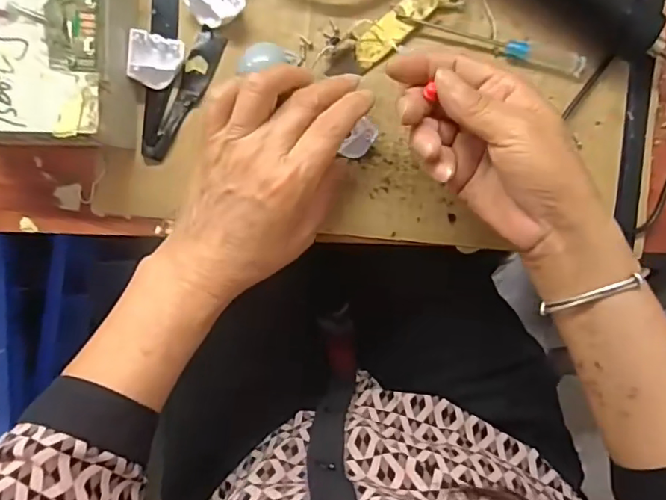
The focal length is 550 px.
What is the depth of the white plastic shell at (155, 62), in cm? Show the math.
Edges: (155, 34), (155, 90)
Actual size across the view: about 3.5 cm
Size in pixels = 90 - 34 = 56 px
Depth = focal length * actual size / size in pixels = 550 * 3.5 / 56 = 34.4 cm
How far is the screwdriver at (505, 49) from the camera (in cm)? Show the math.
Edges: (396, 14), (584, 68)
Actual size across the view: about 12.8 cm
Size in pixels = sqrt((584 - 396)^2 + (68 - 14)^2) = 196 px
Depth = focal length * actual size / size in pixels = 550 * 12.8 / 196 = 35.9 cm
